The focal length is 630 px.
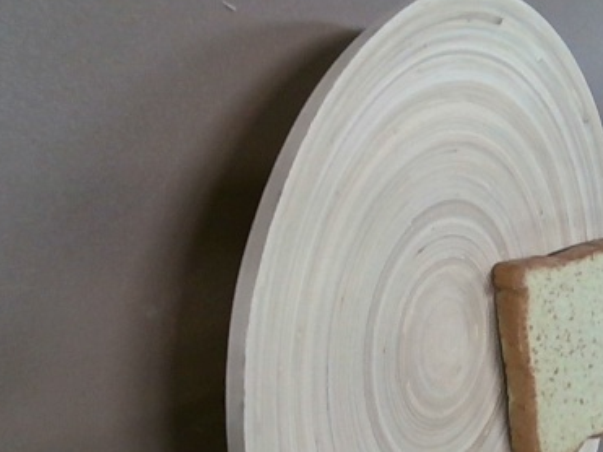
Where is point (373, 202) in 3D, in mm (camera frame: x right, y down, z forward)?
(27, -9, 239)

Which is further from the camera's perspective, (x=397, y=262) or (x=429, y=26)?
(x=397, y=262)

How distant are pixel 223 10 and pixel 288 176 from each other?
0.07m

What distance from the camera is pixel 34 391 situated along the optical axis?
16.5cm

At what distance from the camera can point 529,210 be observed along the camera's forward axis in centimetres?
33.1

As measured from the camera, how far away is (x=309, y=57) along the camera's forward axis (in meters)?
0.24

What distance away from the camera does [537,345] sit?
311 mm

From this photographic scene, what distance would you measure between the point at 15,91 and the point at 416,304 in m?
0.18

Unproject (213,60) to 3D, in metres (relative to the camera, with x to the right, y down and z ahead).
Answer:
(-0.028, -0.052, 0.207)

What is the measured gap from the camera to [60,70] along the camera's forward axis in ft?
0.56

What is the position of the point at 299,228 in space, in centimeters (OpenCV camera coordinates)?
(0.0, 0.1, 19.1)

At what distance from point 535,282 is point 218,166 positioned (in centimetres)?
18.2

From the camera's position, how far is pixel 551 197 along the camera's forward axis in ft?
1.11

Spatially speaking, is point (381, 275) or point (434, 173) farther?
point (434, 173)

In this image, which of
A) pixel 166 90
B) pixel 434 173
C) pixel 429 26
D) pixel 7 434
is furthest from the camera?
pixel 434 173

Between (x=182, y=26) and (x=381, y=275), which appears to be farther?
(x=381, y=275)

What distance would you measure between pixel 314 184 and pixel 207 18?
0.06 m

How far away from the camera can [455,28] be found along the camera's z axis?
0.24 meters

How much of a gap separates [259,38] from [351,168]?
0.178 ft

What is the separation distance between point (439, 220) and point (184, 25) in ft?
0.46

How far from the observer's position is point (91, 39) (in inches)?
7.00

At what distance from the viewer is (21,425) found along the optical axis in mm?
163

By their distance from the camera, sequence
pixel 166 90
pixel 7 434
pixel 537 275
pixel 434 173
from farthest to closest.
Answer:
pixel 537 275 → pixel 434 173 → pixel 166 90 → pixel 7 434
